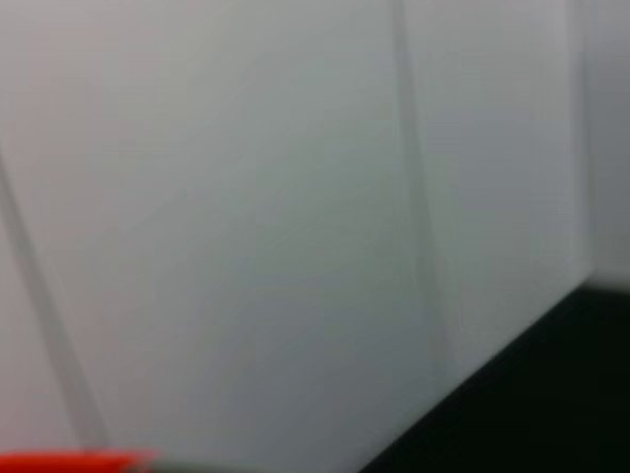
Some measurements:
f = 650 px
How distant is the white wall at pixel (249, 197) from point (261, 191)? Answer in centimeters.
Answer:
1.2 cm
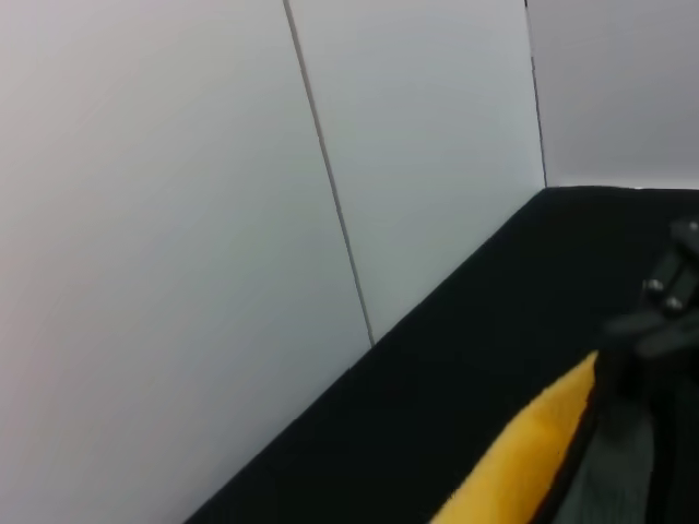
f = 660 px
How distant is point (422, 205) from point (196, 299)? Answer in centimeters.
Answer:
26.3 cm
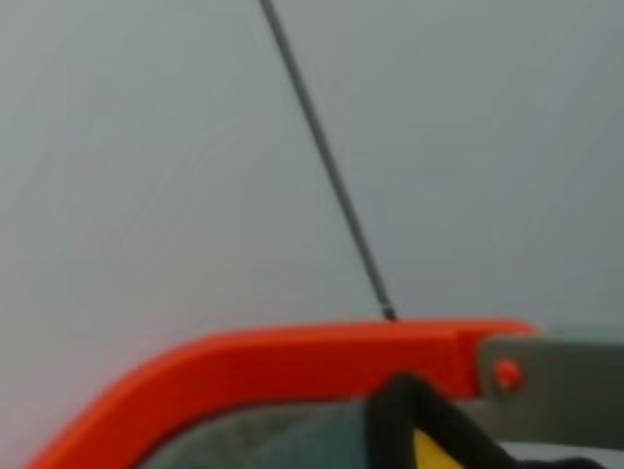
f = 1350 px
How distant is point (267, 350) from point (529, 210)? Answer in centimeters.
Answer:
12.6 cm
